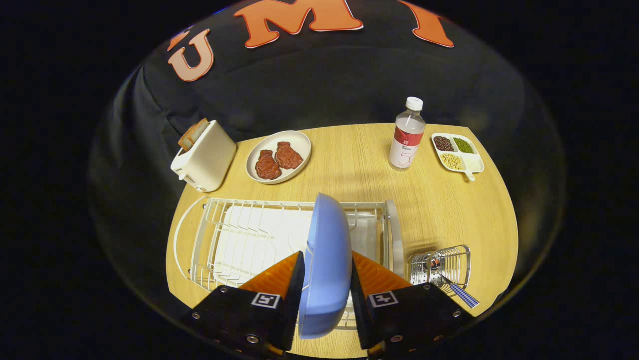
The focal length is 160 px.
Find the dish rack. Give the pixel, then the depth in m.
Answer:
[239,239], 0.319 m

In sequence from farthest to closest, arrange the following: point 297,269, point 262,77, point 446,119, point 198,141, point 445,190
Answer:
1. point 446,119
2. point 262,77
3. point 198,141
4. point 445,190
5. point 297,269

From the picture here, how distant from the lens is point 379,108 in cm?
45.7

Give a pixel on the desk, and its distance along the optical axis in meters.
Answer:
(350, 165), 0.389 meters

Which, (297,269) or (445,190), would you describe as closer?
(297,269)

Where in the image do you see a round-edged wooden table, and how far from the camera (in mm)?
[440,210], 278 mm

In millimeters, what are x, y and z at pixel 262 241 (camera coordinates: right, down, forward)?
(-129, 132, 306)

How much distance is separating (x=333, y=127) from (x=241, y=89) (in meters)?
0.37

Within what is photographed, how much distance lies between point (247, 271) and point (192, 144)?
40.6 cm

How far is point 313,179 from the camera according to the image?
384mm

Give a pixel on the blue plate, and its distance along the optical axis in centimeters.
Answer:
(327, 260), 9.9 centimeters

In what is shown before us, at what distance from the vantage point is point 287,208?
0.34 metres

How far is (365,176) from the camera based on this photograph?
363 millimetres

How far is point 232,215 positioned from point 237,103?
0.47 meters

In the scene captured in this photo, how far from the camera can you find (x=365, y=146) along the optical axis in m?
0.42

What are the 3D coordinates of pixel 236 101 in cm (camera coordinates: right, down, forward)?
(-32.9, -36.3, 46.4)

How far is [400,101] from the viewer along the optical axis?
0.41 meters

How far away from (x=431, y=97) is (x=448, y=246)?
0.50m

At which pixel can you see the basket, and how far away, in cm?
(442, 265), 19.7 cm

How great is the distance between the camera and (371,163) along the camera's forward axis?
379 millimetres

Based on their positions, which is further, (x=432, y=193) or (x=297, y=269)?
(x=432, y=193)

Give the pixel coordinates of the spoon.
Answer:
(457,290)

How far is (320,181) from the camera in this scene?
14.86 inches
